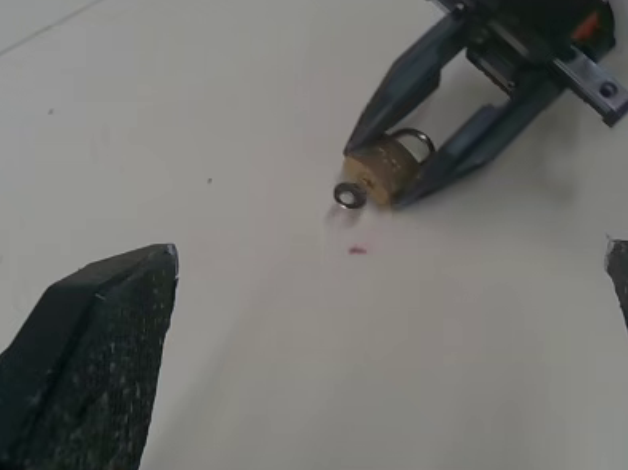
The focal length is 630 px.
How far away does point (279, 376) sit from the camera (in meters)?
0.191

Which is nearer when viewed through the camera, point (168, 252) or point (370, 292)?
point (168, 252)

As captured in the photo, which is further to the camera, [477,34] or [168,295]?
[477,34]

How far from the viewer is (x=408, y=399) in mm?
186

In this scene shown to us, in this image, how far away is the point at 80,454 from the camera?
6.7cm

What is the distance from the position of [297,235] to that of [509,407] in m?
0.097

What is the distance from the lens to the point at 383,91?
0.801 feet

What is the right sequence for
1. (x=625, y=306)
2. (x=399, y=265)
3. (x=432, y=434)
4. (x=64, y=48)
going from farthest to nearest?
1. (x=64, y=48)
2. (x=399, y=265)
3. (x=432, y=434)
4. (x=625, y=306)

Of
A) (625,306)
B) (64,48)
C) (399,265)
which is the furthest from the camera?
(64,48)

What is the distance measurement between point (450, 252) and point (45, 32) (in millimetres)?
269

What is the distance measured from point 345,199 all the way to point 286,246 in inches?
1.30

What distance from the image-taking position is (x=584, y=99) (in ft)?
0.710

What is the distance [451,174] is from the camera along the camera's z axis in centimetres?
23.5

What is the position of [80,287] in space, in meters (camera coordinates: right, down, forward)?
(-0.028, 0.006, 0.077)

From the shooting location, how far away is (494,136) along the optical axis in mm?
230

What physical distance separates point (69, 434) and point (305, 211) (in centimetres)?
18.4

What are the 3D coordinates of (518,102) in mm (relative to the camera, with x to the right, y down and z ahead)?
(76, -49, 229)

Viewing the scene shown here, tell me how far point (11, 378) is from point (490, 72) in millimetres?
219

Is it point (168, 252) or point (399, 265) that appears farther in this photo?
point (399, 265)

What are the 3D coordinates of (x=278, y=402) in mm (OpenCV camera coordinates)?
(-10, 49, 185)

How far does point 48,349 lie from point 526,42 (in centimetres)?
20.2

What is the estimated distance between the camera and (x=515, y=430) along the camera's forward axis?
0.177 m

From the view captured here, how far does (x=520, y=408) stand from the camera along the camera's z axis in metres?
0.182
